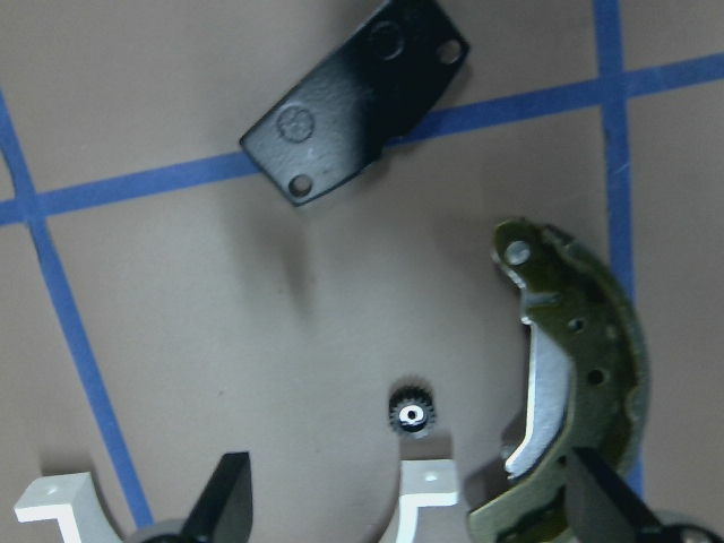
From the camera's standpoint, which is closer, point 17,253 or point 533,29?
point 533,29

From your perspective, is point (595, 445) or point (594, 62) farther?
point (595, 445)

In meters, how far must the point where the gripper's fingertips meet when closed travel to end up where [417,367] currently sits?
0.078

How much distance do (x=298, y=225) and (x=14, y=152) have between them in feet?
0.382

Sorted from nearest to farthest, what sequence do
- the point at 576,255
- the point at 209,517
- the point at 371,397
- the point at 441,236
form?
the point at 209,517
the point at 576,255
the point at 441,236
the point at 371,397

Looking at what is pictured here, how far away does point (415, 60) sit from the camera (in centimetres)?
19.1

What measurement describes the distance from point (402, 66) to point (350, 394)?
141 millimetres

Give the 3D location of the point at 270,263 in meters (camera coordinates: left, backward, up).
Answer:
(0.040, -0.222, 0.005)

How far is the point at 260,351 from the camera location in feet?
0.765

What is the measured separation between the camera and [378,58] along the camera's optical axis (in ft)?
0.624

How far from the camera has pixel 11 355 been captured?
0.233 m

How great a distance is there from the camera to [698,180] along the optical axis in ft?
0.697

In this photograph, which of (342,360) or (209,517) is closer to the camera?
(209,517)

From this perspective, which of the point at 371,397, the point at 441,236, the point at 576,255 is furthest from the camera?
the point at 371,397

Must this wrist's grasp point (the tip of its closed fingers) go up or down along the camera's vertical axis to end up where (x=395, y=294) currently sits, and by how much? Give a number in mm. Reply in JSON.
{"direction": "up", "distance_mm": 48}

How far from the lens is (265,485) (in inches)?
9.95

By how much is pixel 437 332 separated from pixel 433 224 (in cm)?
4.8

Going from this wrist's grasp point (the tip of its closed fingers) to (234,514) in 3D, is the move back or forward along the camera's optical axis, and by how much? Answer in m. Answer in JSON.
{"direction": "back", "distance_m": 0.033}

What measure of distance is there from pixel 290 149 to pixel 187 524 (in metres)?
0.133

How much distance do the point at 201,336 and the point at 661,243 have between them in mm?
200

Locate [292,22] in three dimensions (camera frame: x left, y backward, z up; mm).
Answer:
(27, -196, 94)

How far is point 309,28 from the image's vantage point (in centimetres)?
19.7

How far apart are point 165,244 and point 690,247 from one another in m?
0.220

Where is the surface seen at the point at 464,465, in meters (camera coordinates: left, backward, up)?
(-0.047, -0.249, -0.091)

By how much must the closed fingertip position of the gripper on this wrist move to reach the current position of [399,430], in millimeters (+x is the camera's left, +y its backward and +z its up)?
(-3, -79, -14)

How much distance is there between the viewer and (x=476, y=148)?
209 millimetres

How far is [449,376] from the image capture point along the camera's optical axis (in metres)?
0.237
